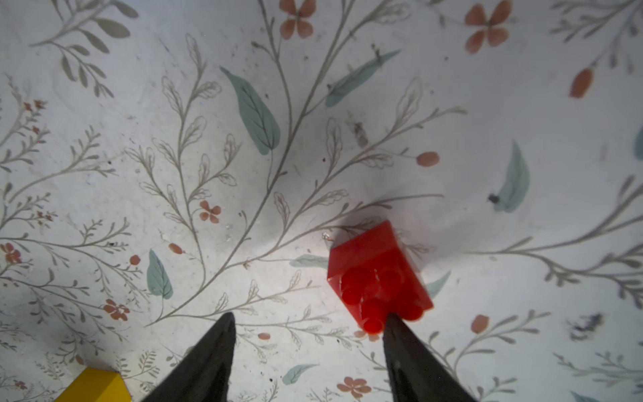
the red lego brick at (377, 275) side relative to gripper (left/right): right
